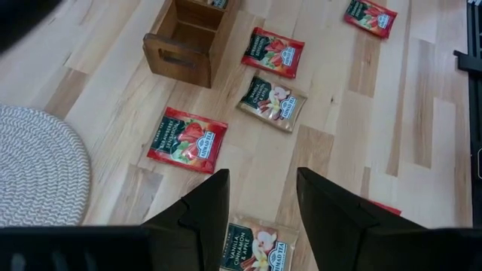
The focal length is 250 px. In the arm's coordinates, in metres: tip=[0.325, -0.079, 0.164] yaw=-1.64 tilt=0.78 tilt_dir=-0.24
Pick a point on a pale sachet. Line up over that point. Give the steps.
Pale sachet: at (260, 249)
Where the gripper would land: (226, 218)
Error right in the image: about 0.036 m
Error up in the image: about -0.030 m
Image right, in the arm's axes = (cos(yaw), sin(yaw)) = (cos(-1.64), sin(-1.64)) = (-0.069, -0.998)
Image up, in the arm's axes = (-sin(yaw), cos(yaw)) = (0.998, -0.069)
Move = error right * image right + error up * image up = 0.036 * (-0.069, -0.998) + (-0.030) * (0.998, -0.069) = (-0.032, -0.034) m
Target = tip + move = (0.325, -0.079) + (-0.032, -0.034) = (0.293, -0.113) m
Length of the move = sqrt((-0.032)^2 + (-0.034)^2) = 0.047 m
Lined up to begin with (within 0.02 m)? 0.047 >= 0.02, so no
